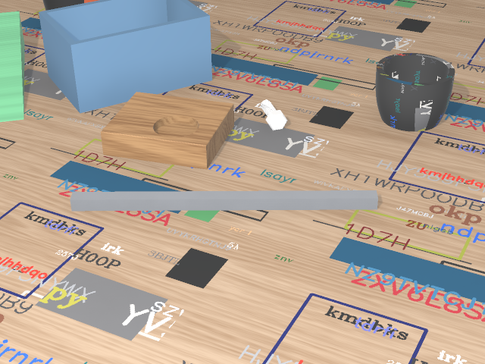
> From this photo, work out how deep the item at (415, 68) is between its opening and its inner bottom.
1.8 inches.
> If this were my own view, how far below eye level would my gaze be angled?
32°.
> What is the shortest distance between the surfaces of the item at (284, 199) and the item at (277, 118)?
4.4 inches.
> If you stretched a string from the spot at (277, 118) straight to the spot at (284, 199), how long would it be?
4.9 inches.
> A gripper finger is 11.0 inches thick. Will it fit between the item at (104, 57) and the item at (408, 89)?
No.
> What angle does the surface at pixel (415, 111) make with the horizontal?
82°.
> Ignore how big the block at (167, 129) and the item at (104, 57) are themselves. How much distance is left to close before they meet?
1.1 inches.
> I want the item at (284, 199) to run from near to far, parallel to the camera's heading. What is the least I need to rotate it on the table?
89°.
